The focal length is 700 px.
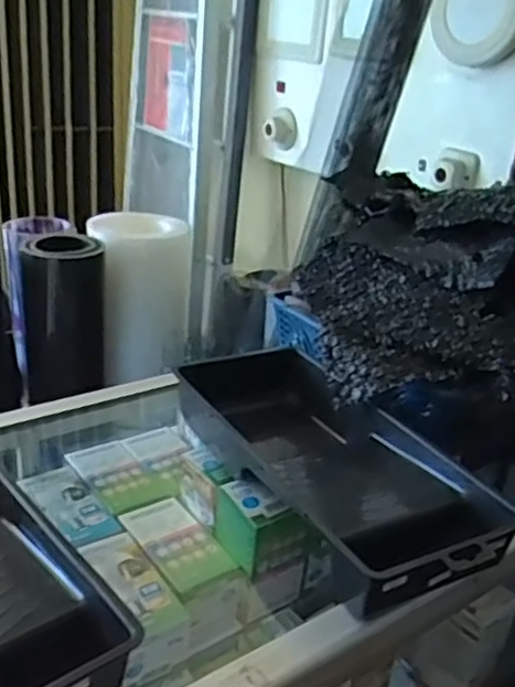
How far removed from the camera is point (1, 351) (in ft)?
5.056

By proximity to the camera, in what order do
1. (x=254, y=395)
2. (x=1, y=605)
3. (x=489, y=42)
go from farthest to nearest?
1. (x=489, y=42)
2. (x=254, y=395)
3. (x=1, y=605)

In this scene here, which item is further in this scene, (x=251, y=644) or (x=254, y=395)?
(x=254, y=395)

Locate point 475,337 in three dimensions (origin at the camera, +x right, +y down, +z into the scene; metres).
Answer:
(0.204, -0.005, 0.657)

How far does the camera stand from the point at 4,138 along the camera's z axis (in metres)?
2.525

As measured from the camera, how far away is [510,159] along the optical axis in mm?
1370

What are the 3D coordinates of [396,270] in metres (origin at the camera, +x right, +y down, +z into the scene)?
(0.154, -0.081, 0.779)

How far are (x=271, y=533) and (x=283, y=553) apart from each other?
0.111 ft

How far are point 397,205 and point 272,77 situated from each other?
1.229 m

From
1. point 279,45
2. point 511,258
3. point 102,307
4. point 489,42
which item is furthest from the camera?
point 279,45

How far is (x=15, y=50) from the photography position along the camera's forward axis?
2.455 metres

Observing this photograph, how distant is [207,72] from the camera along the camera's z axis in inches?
76.82

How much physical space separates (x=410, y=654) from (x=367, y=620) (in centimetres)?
32.8

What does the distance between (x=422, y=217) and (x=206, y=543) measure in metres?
0.432

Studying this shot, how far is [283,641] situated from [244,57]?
1.844m

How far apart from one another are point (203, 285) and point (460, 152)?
901mm

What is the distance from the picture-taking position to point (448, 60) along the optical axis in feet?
4.706

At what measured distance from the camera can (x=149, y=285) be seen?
1685mm

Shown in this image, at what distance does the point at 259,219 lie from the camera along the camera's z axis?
210.1 cm

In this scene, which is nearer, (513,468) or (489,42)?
(513,468)

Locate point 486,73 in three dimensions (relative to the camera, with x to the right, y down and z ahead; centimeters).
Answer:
(45.1, -53.1, 138.7)

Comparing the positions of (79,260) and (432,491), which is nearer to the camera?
(432,491)

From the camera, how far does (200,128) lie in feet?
6.545
